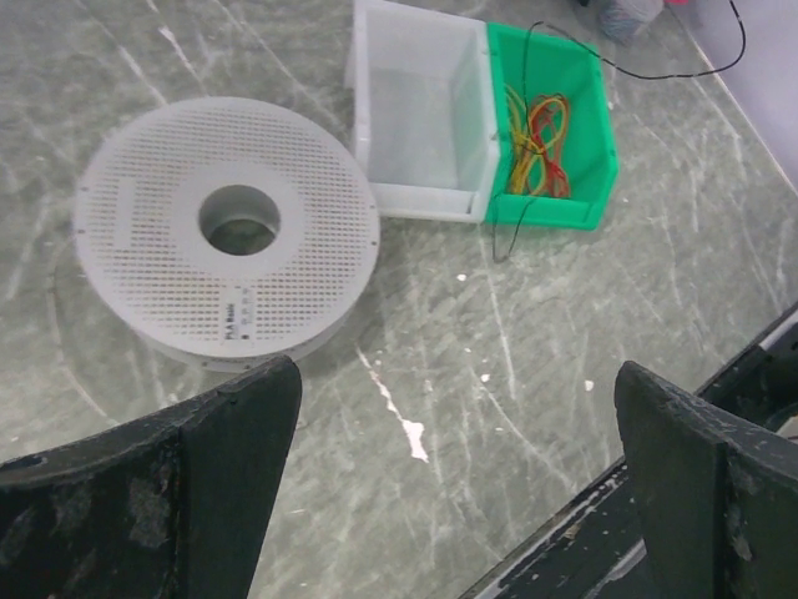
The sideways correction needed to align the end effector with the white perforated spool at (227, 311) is 164 mm left.
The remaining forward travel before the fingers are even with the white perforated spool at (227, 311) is 141 mm.
